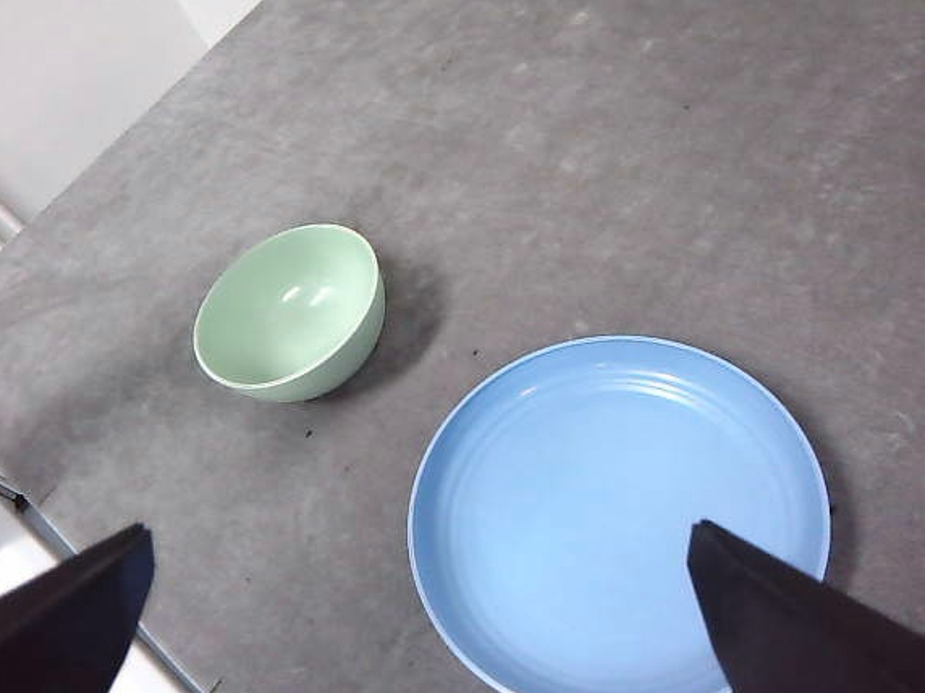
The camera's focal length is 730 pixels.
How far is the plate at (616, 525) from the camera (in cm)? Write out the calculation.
True size ≈ 19.7 cm
Opposite edges: (486, 682), (738, 370)
Size in pixels = sqrt((738 - 486)^2 + (682 - 370)^2) = 401 px
Depth = focal length * true size / size in pixels = 730 * 19.7 / 401 = 35.9 cm
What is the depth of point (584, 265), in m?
0.474
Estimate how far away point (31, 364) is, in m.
0.623
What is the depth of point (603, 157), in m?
0.523
